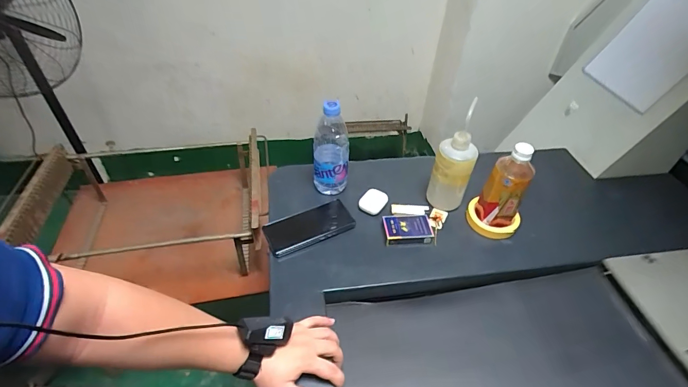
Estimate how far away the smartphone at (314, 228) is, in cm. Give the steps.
Edges: (267, 242), (349, 212)
Actual size across the view ≈ 16.9 cm
Apparent size = √((349 - 267)² + (242 - 212)²) = 87 px
Focal length ≈ 370 px
Distance from the camera = focal length · actual size / apparent size = 370 · 16.9 / 87 = 71.9 cm
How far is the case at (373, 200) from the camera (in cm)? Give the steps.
Edges: (380, 190), (365, 212)
Actual size across the view ≈ 5.5 cm
Apparent size = √((380 - 365)² + (212 - 190)²) = 27 px
Distance from the camera = focal length · actual size / apparent size = 370 · 5.5 / 27 = 75.4 cm
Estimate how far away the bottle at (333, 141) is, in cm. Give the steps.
Edges: (331, 100), (331, 195)
Actual size across the view ≈ 18.8 cm
Apparent size = 195 - 100 = 95 px
Distance from the camera = focal length · actual size / apparent size = 370 · 18.8 / 95 = 73.2 cm
